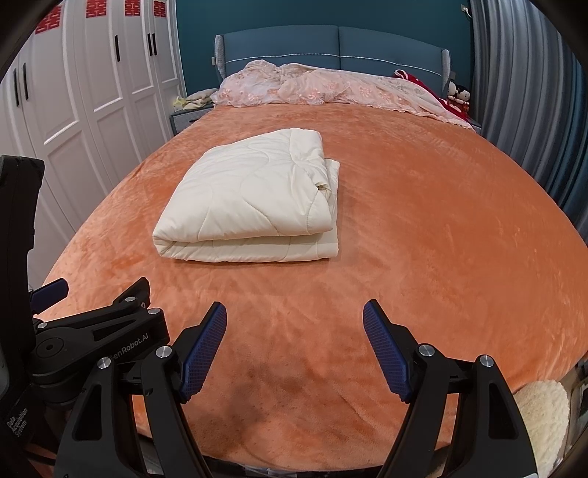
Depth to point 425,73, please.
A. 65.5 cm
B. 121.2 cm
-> B
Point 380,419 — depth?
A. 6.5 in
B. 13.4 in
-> A
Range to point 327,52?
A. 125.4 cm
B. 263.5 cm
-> A
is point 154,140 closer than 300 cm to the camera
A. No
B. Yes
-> B
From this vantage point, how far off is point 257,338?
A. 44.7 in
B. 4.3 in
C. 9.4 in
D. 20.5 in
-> C
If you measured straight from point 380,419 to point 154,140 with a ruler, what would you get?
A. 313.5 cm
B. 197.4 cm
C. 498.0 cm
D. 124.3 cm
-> B
